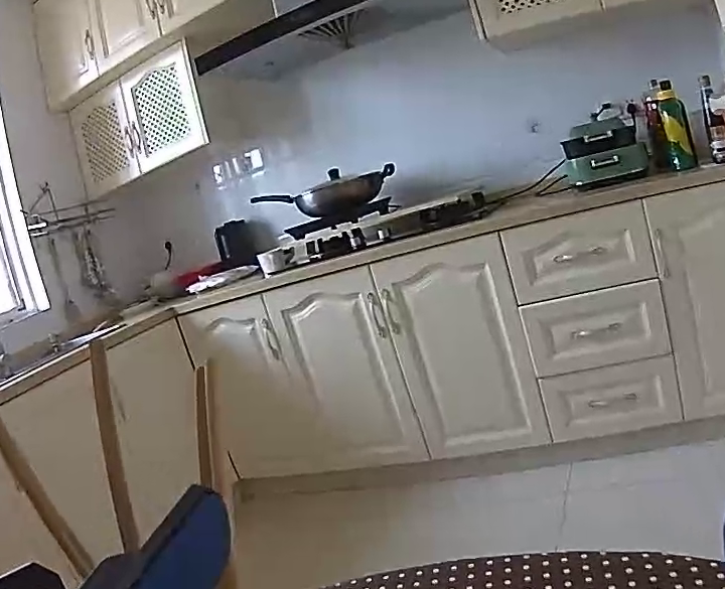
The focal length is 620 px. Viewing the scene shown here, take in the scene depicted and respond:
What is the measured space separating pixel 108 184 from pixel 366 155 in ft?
3.668

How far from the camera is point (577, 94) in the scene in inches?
75.65

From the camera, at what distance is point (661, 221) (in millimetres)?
1454

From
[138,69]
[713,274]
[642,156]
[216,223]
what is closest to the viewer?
[713,274]

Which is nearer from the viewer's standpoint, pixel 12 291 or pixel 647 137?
pixel 647 137

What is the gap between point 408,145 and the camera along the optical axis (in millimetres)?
2190

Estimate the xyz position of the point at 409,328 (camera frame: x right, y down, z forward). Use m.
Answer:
(0.136, 0.099, 1.811)

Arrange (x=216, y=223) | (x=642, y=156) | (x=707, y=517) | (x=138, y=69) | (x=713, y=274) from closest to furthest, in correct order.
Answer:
(x=707, y=517)
(x=713, y=274)
(x=642, y=156)
(x=138, y=69)
(x=216, y=223)

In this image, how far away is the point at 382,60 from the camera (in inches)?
85.05

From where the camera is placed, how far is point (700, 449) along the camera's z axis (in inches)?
59.66

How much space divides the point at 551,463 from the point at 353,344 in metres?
0.697

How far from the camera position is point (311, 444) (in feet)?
6.800

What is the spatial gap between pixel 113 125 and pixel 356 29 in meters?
1.111

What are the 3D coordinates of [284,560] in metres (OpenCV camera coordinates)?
(-0.254, 0.776, 1.724)

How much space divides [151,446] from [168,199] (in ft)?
3.951

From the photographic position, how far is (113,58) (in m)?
2.187

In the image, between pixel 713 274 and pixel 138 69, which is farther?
pixel 138 69

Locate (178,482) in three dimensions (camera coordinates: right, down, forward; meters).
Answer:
(-0.630, 0.610, 1.954)

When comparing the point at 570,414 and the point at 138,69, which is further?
the point at 138,69

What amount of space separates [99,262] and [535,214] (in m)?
1.843

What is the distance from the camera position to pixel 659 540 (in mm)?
1237

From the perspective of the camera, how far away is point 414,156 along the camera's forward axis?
2.192 metres

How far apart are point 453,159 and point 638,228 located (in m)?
0.820
